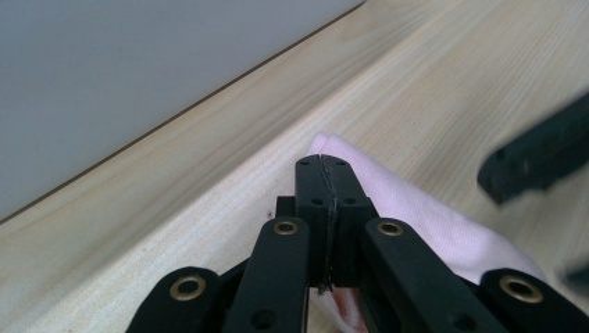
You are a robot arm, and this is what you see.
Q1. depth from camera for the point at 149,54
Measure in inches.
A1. 4 in

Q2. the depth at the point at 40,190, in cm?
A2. 12 cm

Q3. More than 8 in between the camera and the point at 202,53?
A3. No

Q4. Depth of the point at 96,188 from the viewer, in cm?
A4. 13 cm

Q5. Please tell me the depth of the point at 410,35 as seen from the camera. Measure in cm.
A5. 20 cm

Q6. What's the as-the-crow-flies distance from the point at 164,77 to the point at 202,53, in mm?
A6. 19 mm

